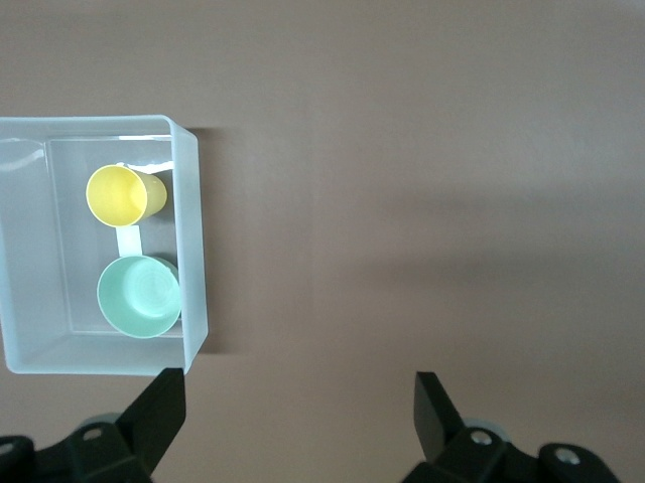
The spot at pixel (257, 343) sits 59.1 cm from the camera.
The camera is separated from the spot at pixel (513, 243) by 55.0 cm.
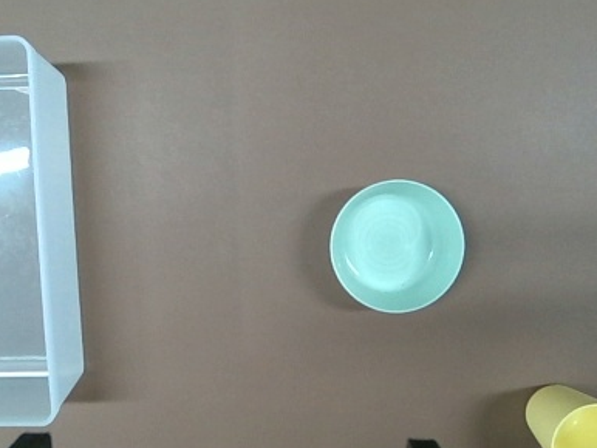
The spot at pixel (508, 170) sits 58.6 cm from the camera.
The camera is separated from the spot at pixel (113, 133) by 57.3 cm.
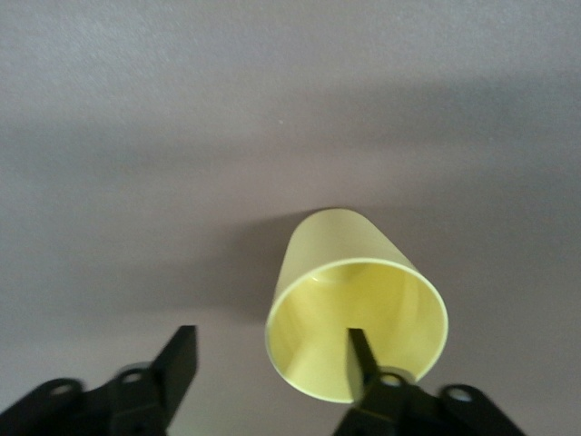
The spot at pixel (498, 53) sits 17.9 cm from the camera.
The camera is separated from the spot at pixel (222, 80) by 18.3 cm.
